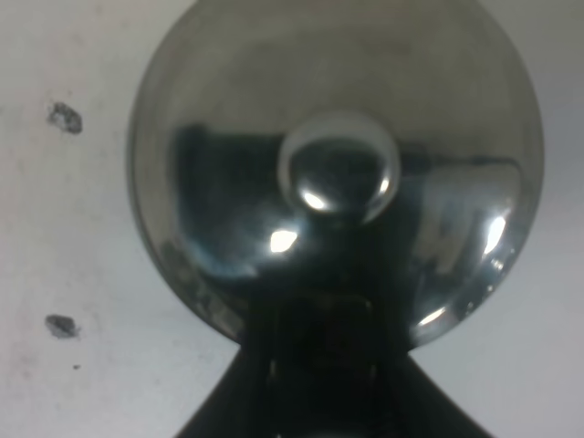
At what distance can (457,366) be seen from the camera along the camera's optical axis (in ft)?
0.627

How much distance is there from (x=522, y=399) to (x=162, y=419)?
0.406ft

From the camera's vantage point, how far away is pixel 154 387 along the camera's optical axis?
0.194 meters

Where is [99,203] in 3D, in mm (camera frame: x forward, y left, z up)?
(190, 67, 6)

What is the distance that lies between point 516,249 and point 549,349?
4.0 centimetres

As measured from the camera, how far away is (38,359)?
0.638 feet

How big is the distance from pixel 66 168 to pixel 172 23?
2.38 inches

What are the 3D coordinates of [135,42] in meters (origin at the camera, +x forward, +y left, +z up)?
(0.186, 0.053, 0.059)

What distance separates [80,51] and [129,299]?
0.085 meters

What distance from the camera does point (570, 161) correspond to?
0.607 ft

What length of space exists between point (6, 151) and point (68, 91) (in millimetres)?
29

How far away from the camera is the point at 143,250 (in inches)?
7.51

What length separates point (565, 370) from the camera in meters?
0.190

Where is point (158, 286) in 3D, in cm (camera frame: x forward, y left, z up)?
(19.2, 4.7, -2.3)

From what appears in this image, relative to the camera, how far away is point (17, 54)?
0.616 feet

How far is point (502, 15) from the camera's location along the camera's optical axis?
0.599ft

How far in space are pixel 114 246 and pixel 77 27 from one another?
0.074 meters

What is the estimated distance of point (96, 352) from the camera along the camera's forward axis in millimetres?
194
